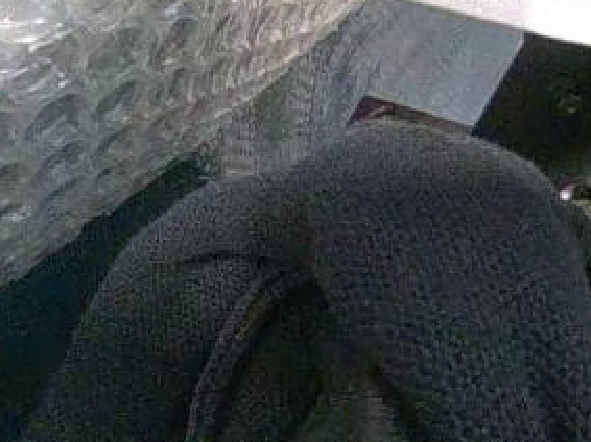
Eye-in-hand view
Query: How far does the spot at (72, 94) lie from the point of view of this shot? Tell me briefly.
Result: Looking through the camera, the spot at (72, 94) is about 0.108 m away.
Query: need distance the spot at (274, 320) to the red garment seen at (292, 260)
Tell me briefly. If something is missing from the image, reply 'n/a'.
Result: n/a
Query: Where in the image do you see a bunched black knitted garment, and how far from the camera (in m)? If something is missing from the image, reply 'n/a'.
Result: (458, 290), 0.062 m
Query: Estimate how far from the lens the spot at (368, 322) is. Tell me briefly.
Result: In this image, the depth of the spot at (368, 322) is roughly 0.064 m.
